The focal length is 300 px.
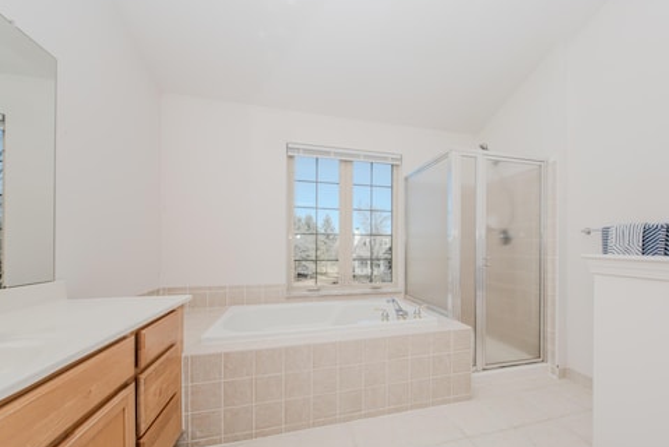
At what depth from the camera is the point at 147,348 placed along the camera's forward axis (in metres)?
1.20

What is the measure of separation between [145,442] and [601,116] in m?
3.08

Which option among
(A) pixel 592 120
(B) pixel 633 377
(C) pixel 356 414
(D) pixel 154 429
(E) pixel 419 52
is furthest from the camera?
(E) pixel 419 52

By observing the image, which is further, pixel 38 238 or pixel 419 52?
pixel 419 52

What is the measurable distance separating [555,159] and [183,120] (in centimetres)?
310

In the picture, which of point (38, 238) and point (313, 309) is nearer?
point (38, 238)

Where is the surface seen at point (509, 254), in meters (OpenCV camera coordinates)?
(1.51, 0.28, 2.37)

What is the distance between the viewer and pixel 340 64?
253 centimetres

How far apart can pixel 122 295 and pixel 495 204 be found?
2768 millimetres

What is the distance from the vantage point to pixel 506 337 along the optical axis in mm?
2312

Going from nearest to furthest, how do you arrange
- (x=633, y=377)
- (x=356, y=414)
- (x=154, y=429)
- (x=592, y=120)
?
(x=633, y=377) → (x=154, y=429) → (x=356, y=414) → (x=592, y=120)

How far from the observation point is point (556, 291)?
2.18 meters

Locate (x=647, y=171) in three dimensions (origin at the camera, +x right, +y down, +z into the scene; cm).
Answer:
(190, -31, 162)

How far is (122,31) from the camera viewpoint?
217 centimetres

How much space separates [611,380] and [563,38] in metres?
2.52

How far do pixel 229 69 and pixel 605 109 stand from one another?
9.03 feet

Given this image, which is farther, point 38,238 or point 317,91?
point 317,91

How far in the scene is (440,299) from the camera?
2400 millimetres

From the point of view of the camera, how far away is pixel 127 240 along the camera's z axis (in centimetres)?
213

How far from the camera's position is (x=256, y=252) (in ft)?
9.22

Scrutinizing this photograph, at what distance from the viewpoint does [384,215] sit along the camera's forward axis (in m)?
3.14

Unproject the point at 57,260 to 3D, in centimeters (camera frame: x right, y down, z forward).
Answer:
(-122, 18, 150)

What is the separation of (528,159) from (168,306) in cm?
273
